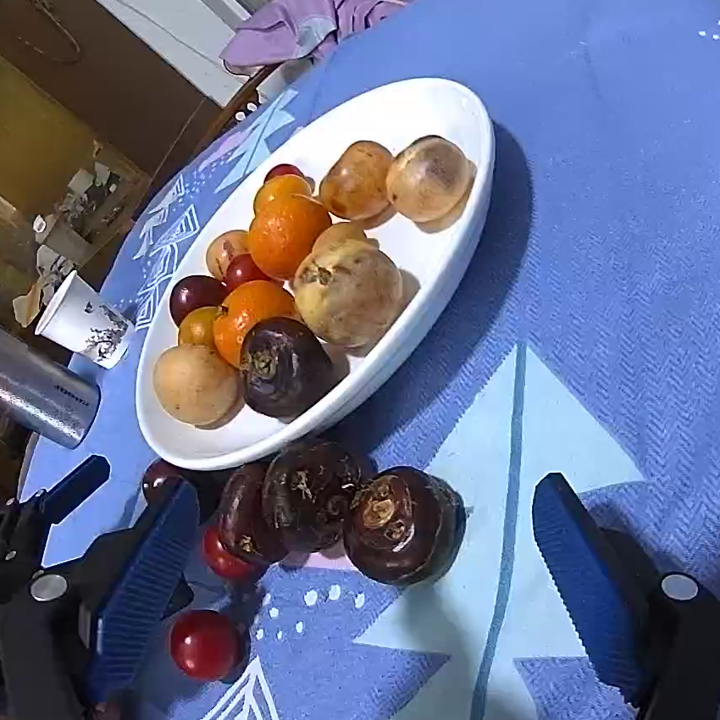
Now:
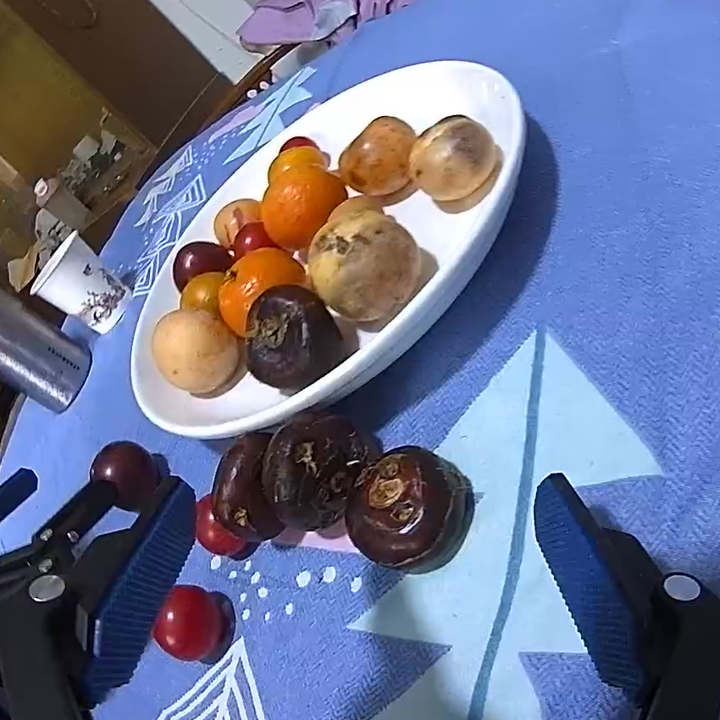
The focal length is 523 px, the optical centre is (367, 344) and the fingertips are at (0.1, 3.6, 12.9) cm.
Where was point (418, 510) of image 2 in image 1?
[409, 528]
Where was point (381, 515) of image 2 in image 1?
[375, 535]
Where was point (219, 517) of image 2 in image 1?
[226, 544]
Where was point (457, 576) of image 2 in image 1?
[453, 588]
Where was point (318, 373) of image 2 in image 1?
[311, 401]
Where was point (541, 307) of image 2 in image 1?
[521, 321]
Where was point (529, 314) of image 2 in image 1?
[510, 329]
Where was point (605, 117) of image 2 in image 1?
[577, 122]
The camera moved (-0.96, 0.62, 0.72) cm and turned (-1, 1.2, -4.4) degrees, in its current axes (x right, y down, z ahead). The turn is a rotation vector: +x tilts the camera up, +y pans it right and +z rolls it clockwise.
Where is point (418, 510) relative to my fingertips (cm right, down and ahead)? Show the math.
Match in image 1: (409, 528)
Lens distortion: small
With the camera's turn undone = (409, 528) rotated by (1, -1.2, 4.4) degrees = (384, 520)
Shift in x = 384 − 418 = -34 px
Pixels from centre = 384 − 367 = 17 px
Depth = (focal length × move right − pixels from centre × move ahead) / shift = (523 × (-0.96) − 17 × 0.72) / (-34) = (-502.08 − 12.24) / (-34) = -514.32 / (-34) = 15.1 cm
Right of the camera ≈ 1.5 cm
Down from the camera ≈ 5.0 cm
From the fingertips = (right, down, depth) − fingertips = (1.5, 5.0, 15.1) − (0.1, 3.6, 12.9) = (1.4, 1.4, 2.2) cm
Is that point where the fingertips would close? no
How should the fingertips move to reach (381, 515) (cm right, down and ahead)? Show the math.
Match in image 1: (375, 535)
Lens distortion: small
With the camera's turn undone = (375, 535) rotated by (1, -1.2, 4.4) degrees = (350, 524)
Shift in x = 350 − 381 = -31 px
Pixels from centre = 350 − 367 = -17 px
Depth = (focal length × move right − pixels from centre × move ahead) / shift = (523 × (-0.96) − (-17) × 0.72) / (-31) = (-502.08 − (-12.24)) / (-31) = -489.84 / (-31) = 15.8 cm
Right of the camera ≈ 0.4 cm
Down from the camera ≈ 5.4 cm
From the fingertips = (right, down, depth) − fingertips = (0.4, 5.4, 15.8) − (0.1, 3.6, 12.9) = (0.3, 1.8, 2.9) cm
Is that point where the fingertips would close? no
